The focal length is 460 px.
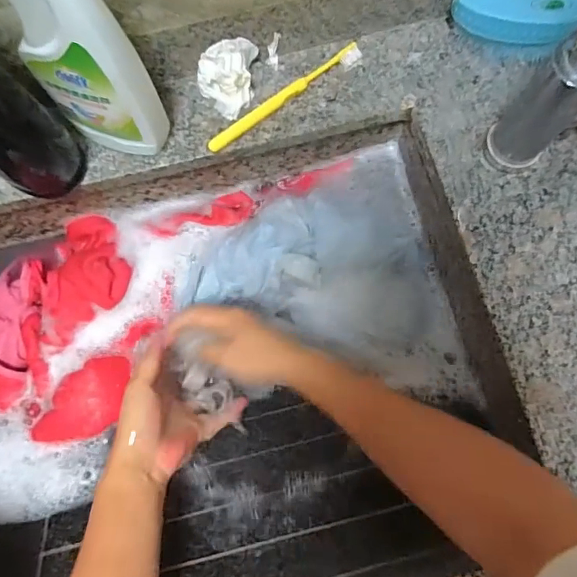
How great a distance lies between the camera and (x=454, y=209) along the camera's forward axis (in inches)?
16.44

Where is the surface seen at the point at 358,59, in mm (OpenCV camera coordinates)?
(69, -225, 449)

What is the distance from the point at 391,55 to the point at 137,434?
1.407ft

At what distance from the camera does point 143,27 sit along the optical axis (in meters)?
0.390

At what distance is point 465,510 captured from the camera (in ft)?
0.994

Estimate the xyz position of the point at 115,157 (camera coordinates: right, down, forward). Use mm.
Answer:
(-164, -124, 435)

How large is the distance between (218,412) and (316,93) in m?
0.332

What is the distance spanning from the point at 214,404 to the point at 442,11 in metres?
0.457

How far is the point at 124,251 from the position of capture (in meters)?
0.499

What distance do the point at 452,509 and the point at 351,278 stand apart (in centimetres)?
24.6

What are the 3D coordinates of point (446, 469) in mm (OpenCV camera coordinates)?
(109, 125, 315)

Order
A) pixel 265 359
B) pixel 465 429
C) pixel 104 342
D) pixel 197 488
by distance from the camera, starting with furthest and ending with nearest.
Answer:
pixel 104 342 → pixel 197 488 → pixel 265 359 → pixel 465 429

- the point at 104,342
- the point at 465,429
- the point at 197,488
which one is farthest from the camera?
the point at 104,342

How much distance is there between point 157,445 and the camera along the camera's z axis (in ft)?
1.288

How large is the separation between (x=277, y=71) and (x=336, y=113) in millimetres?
74

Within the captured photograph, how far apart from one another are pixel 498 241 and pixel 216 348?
26.8 cm

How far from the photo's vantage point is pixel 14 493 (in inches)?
17.85

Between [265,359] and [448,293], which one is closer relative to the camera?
[265,359]

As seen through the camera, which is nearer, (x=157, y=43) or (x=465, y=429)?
(x=465, y=429)

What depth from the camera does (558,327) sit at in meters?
0.393

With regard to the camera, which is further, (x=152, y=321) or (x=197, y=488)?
(x=152, y=321)

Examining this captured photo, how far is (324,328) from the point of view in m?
0.497

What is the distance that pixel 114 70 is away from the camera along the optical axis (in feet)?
1.090
